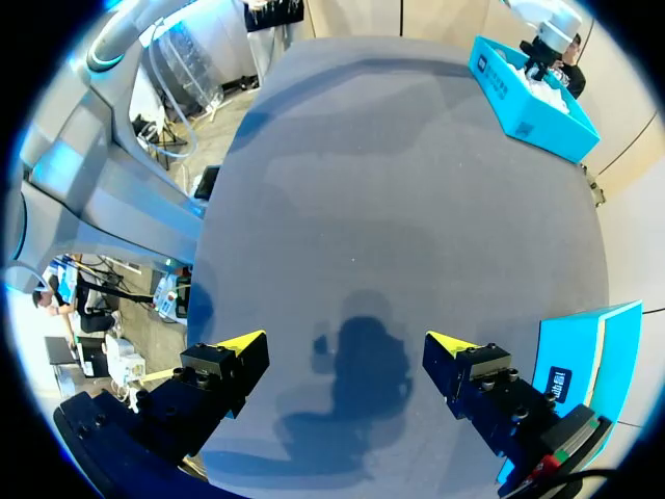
[request] If I'm looking through this camera, how far away is the spot at (194, 200)? Reply in plain English.
[reply] Roughly 88.8cm.
[request] Say how far the spot at (390, 342) is from the spot at (297, 405). Reply in plain English.
[reply] ~17.6cm
[request] Is distance camera to the spot at (292, 193) smaller than 90cm?
[reply] Yes.
